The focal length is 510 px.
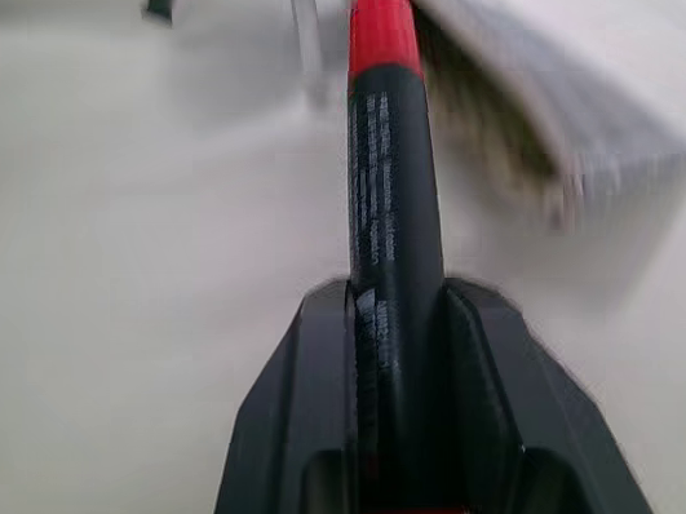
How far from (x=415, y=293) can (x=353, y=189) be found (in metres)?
0.027

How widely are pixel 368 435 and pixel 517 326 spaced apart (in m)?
0.026

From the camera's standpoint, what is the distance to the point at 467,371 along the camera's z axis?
0.069 metres

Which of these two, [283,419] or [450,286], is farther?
[450,286]

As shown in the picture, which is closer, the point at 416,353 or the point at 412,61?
the point at 416,353

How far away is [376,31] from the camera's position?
11.6 centimetres

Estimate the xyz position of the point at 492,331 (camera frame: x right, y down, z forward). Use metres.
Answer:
(0.020, 0.010, 0.068)

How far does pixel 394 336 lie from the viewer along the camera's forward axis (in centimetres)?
7.8

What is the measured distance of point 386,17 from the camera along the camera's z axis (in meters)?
0.119

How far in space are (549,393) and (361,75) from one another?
0.077m

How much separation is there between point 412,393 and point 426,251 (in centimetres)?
2.5

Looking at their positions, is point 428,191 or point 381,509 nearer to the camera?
point 381,509

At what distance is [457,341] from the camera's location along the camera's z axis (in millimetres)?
74

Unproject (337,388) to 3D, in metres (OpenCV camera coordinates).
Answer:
(-0.001, 0.016, 0.061)

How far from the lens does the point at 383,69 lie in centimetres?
10.9

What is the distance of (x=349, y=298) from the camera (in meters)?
0.081

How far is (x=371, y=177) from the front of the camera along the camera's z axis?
0.315 ft

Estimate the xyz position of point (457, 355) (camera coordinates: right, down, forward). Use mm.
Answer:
(17, 14, 74)

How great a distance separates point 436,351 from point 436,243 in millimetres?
21

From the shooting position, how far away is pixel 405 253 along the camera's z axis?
8.6 cm
